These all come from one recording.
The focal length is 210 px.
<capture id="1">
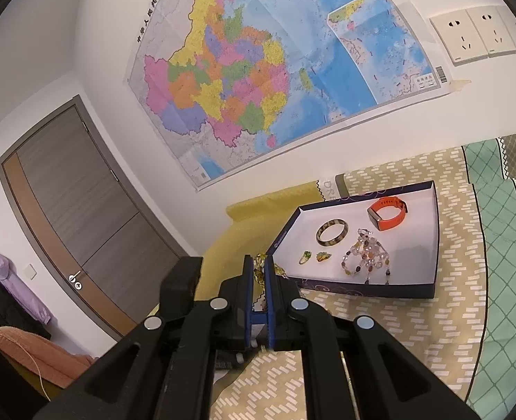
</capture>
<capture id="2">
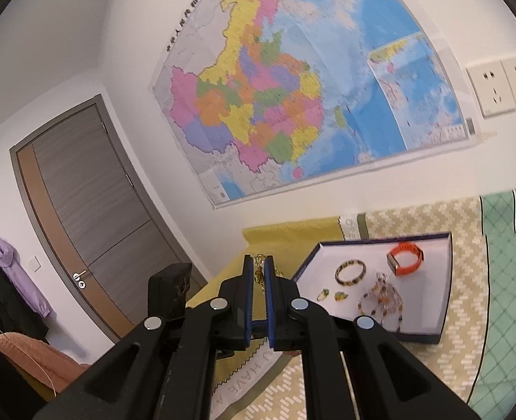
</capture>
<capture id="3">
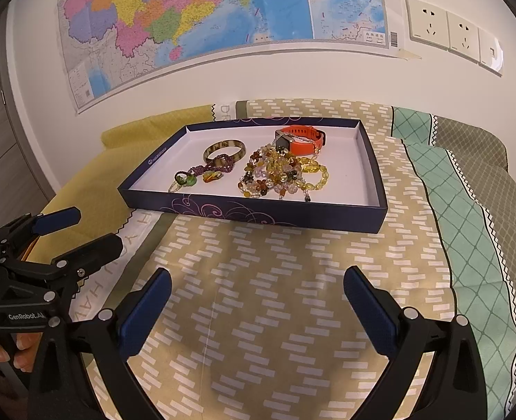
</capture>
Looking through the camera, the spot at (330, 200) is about 20 cm away.
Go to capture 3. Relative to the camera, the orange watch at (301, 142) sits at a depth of 26 cm.
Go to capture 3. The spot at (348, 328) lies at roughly 12 cm from the camera.
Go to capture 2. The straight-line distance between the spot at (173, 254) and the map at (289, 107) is 143 cm.
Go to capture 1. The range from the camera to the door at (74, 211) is 110 cm.
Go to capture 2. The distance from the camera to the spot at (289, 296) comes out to 8 cm.
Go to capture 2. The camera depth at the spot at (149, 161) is 125 cm.
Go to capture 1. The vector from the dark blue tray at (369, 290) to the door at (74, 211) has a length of 169 cm.
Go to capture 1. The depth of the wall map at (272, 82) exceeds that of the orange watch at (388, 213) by 9 cm.
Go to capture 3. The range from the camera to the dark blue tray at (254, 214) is 19 cm.
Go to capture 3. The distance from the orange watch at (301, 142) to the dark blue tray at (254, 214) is 13 cm.
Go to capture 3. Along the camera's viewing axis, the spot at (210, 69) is 35 cm out.
